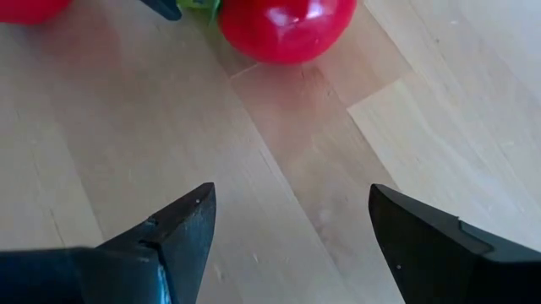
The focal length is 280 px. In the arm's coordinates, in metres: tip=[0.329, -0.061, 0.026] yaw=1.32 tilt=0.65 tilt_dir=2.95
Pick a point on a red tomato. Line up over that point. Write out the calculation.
Red tomato: pixel (282, 30)
Going straight down, the gripper lands at: (294, 206)
Gap right in the image ≈ -0.006 m
Gap up in the image ≈ 0.074 m
Image right, in the arm's axes = (cos(yaw), sin(yaw)) = (cos(1.32), sin(1.32)) = (0.248, 0.969)
Image up, in the arm's axes = (-sin(yaw), cos(yaw)) = (-0.969, 0.248)
Move = gap right * image right + gap up * image up = -0.006 * (0.248, 0.969) + 0.074 * (-0.969, 0.248) = (-0.073, 0.013) m
New position = tip + move = (0.329, -0.061) + (-0.073, 0.013) = (0.256, -0.048) m
Distance to move = sqrt((-0.073)^2 + 0.013^2) = 0.074 m
Lined up before the move (within 0.02 m)? 0.074 >= 0.02, so no
